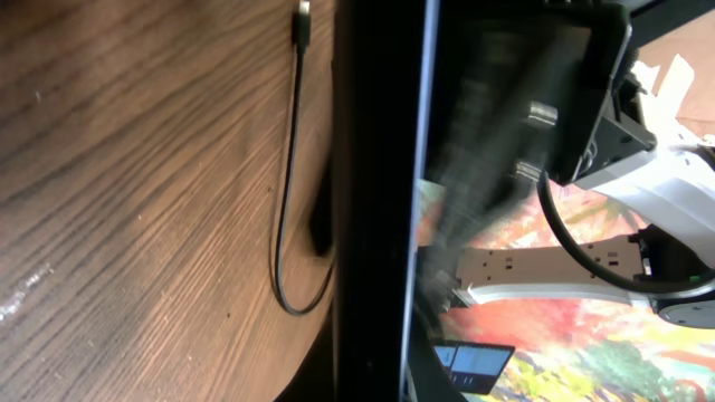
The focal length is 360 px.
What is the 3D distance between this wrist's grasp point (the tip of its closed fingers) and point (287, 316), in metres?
0.247

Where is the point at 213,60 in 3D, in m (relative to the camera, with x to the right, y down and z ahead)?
(-0.069, -0.067, 0.171)

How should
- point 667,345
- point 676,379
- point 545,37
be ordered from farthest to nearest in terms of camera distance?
point 676,379 > point 667,345 > point 545,37

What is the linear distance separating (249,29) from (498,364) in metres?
1.823

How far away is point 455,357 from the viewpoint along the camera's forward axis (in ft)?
5.482

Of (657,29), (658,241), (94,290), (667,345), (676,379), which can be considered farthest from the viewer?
(676,379)

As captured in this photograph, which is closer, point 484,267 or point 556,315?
point 484,267

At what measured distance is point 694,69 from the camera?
2.394 feet

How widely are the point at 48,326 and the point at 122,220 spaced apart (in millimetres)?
41

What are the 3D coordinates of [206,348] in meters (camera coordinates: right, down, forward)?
(-0.088, 0.085, 0.208)

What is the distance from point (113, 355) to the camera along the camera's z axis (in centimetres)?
14.4

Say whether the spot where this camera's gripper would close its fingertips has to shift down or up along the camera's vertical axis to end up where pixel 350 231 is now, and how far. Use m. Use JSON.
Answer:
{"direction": "up", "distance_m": 0.030}

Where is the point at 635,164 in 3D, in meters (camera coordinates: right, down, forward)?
(0.162, -0.022, 0.211)

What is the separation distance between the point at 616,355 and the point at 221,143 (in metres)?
1.955

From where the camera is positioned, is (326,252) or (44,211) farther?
(326,252)

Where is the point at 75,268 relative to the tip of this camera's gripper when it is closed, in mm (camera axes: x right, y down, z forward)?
(-95, -11, 27)

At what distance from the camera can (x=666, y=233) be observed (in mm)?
347

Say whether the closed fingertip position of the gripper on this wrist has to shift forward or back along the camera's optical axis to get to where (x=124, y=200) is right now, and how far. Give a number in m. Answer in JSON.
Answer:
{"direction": "forward", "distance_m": 0.041}

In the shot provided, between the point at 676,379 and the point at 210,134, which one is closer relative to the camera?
the point at 210,134

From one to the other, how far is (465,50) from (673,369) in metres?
2.068

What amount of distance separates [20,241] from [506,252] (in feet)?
1.453

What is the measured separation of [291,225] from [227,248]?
88 millimetres

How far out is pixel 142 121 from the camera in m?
0.138

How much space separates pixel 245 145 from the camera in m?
0.211

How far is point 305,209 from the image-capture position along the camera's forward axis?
32.1 cm

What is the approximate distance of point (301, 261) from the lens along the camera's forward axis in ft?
1.099

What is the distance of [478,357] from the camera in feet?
5.385
